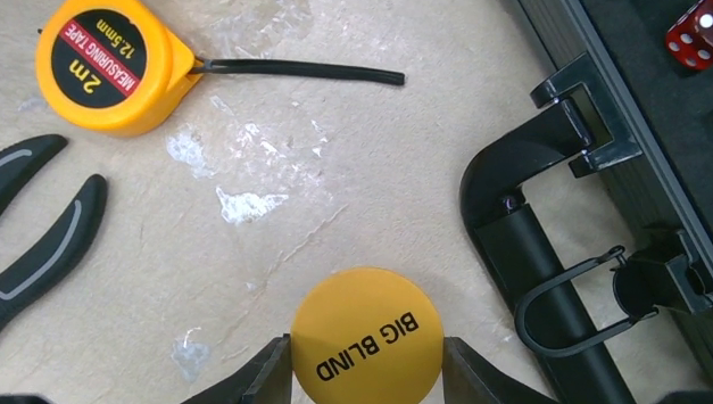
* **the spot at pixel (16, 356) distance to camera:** 0.224 m.
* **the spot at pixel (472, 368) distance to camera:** 0.104 m.
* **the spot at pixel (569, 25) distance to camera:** 0.156 m.
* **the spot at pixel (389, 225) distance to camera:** 0.208 m.
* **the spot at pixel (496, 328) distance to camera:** 0.202 m.
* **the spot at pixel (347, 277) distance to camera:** 0.150 m.
